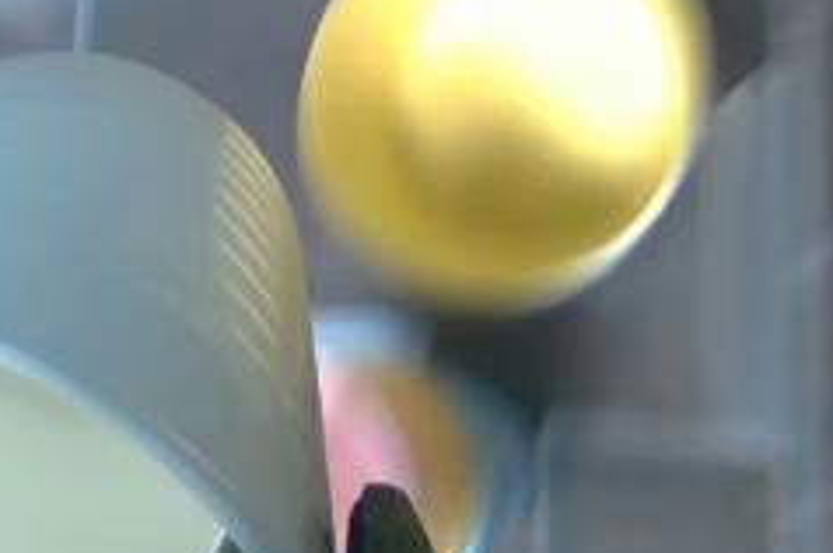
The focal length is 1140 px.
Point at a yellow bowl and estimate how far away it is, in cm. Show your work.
Pixel: (509, 68)
Opposite edges: (335, 4), (679, 176)
Span in the image = sqrt((679 - 335)**2 + (176 - 4)**2) = 385 px
Physical span ~ 11.7 cm
Distance from the camera = focal length * physical span / span in the image = 1140 * 11.7 / 385 = 34.6 cm
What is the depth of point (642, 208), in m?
0.316
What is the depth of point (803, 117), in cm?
36.0
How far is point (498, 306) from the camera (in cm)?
39.6
